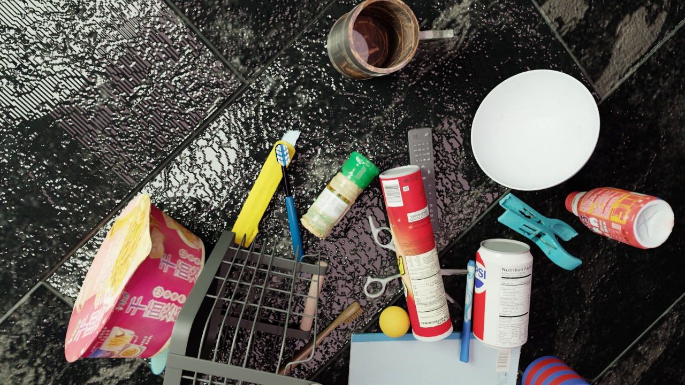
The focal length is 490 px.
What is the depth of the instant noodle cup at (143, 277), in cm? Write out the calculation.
Edges: (145, 193), (71, 361)
Actual span across the view ≈ 19.5 cm
Apparent span = √((145 - 71)² + (361 - 193)²) = 184 px
Distance from the camera = focal length × actual span / apparent span = 490 × 19.5 / 184 = 51.9 cm
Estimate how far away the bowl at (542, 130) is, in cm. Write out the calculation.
Edges: (470, 130), (599, 130)
Actual span across the view ≈ 15.8 cm
Apparent span = 599 - 470 = 129 px
Distance from the camera = focal length × actual span / apparent span = 490 × 15.8 / 129 = 60.0 cm
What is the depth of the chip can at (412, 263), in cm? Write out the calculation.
Edges: (398, 167), (434, 340)
Actual span across the view ≈ 22.1 cm
Apparent span = √((434 - 398)² + (340 - 167)²) = 177 px
Distance from the camera = focal length × actual span / apparent span = 490 × 22.1 / 177 = 61.2 cm
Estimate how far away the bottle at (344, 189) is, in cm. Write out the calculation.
Edges: (368, 159), (309, 231)
Actual span across the view ≈ 11.4 cm
Apparent span = √((368 - 309)² + (231 - 159)²) = 93 px
Distance from the camera = focal length × actual span / apparent span = 490 × 11.4 / 93 = 60.1 cm
